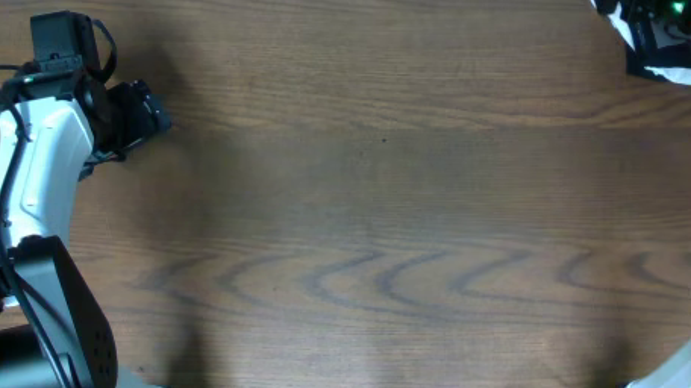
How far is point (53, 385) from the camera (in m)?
0.454
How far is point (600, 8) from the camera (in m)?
0.744
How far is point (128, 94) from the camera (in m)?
0.789
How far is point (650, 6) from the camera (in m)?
0.725
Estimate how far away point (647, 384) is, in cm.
65.2
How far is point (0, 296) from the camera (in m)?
0.476
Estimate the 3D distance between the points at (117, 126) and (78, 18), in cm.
11.7
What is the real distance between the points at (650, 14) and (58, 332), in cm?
64.9
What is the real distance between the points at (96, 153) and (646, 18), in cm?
62.2
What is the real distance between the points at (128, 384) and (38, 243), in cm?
21.2
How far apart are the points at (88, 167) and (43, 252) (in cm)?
36.0
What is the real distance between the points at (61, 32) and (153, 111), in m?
0.164
